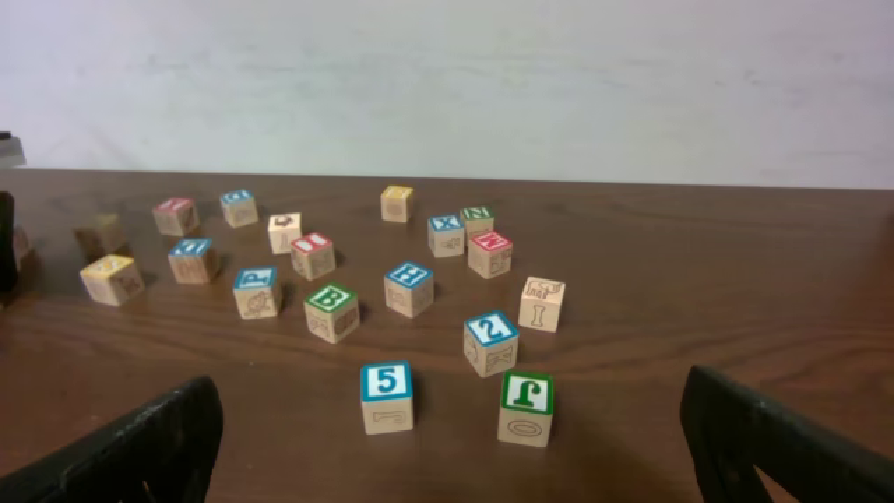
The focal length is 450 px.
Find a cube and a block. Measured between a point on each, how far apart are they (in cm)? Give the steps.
Cube: at (525, 397), depth ≈ 26.5 cm
Block: at (386, 379), depth ≈ 27.7 cm
Gap across the image ≈ 8.3 cm
Depth gap = 27.7 − 26.5 = 1.2 cm
Distance = √(gap across the image² + depth gap²) = √(8.3² + 1.2²) = 8.4 cm
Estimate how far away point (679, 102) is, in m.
0.54
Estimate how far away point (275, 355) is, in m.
0.34
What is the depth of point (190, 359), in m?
0.33
